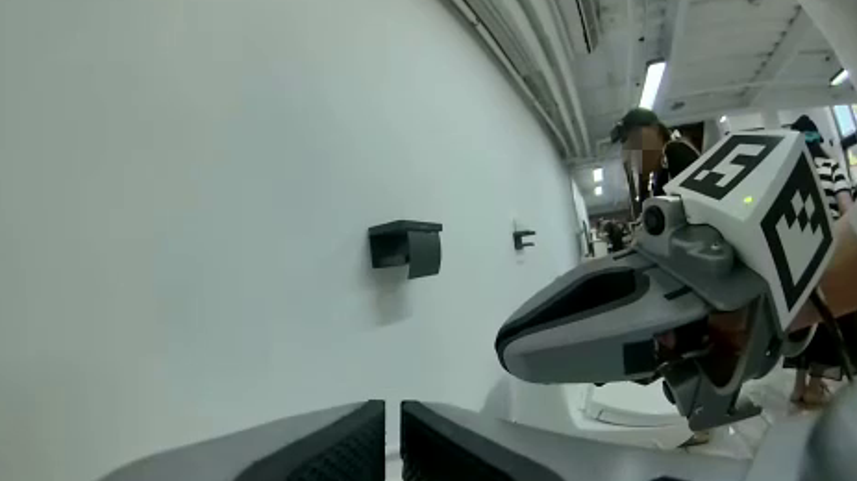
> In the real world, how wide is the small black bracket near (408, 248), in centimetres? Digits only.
10.2
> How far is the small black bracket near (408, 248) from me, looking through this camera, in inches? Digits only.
24.0
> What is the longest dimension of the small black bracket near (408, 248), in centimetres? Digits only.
17.7
